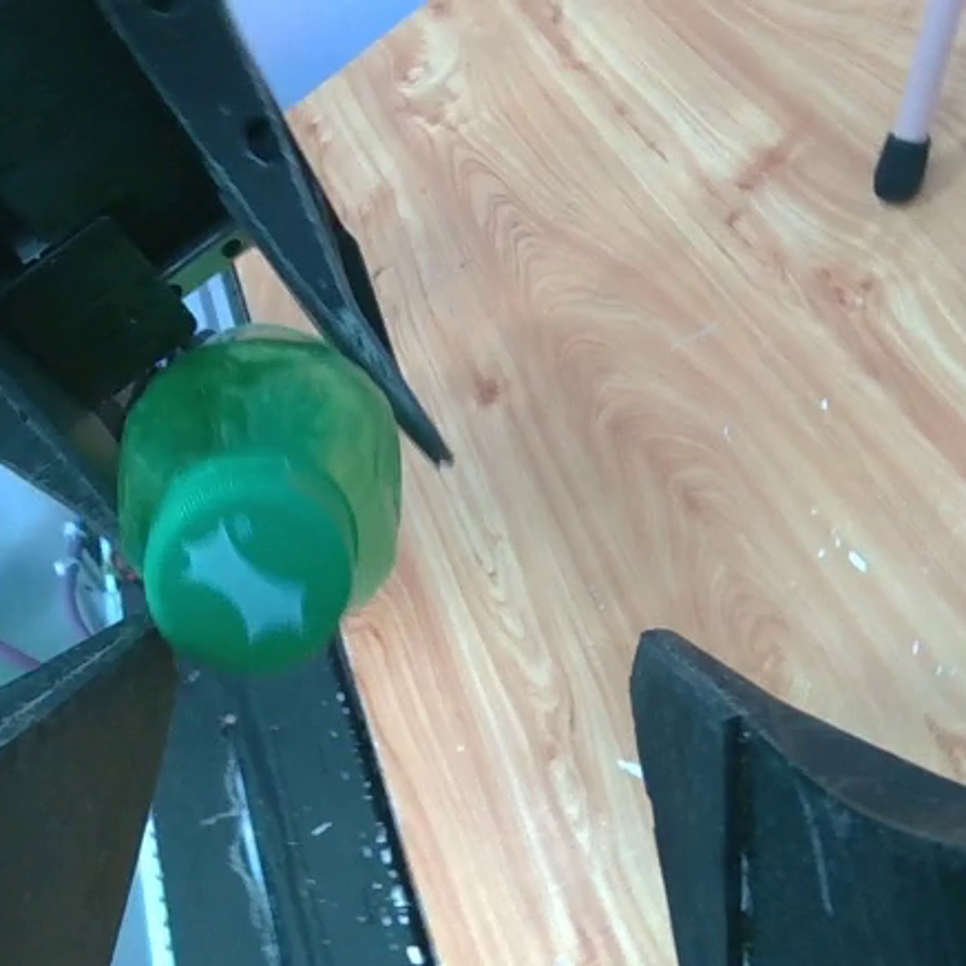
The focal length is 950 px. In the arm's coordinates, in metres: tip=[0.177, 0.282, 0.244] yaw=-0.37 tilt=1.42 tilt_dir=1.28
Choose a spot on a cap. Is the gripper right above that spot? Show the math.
Cap: pixel (250, 564)
Where the gripper would land: (399, 639)
Error right in the image ≈ -0.007 m
Error up in the image ≈ 0.002 m
Image right, in the arm's axes = (cos(yaw), sin(yaw)) = (cos(-0.37), sin(-0.37)) = (0.932, -0.362)
Image up, in the arm's axes = (-sin(yaw), cos(yaw)) = (0.362, 0.932)
Move = error right × image right + error up × image up = -0.007 × (0.932, -0.362) + 0.002 × (0.362, 0.932) = (-0.006, 0.004) m
Target = tip + move = (0.177, 0.282) + (-0.006, 0.004) = (0.171, 0.286) m
Distance to move = √((-0.006)² + 0.004²) = 0.007 m
Lined up (within 0.02 m)? 0.007 < 0.02, so yes
